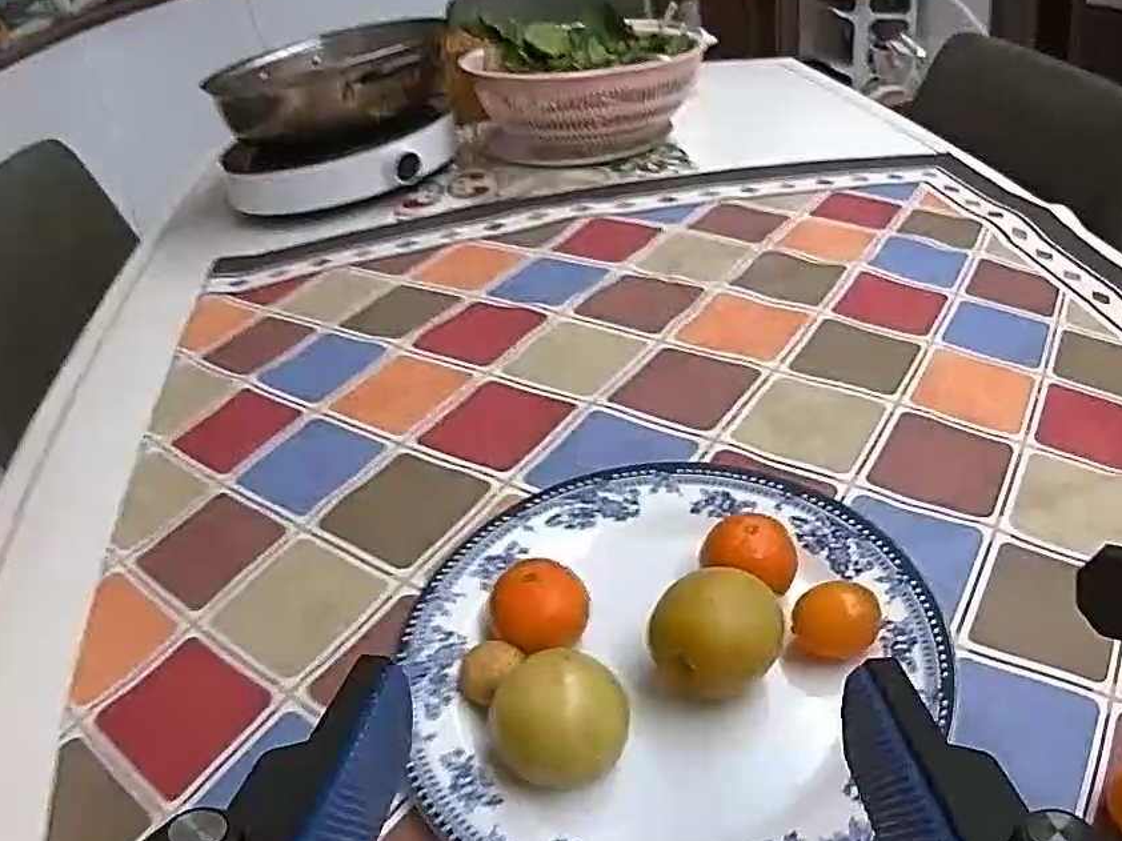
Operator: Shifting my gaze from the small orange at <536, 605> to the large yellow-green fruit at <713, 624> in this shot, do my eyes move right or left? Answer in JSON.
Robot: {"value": "right"}
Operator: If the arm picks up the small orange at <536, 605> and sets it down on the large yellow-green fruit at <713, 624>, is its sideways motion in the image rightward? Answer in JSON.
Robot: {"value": "yes"}
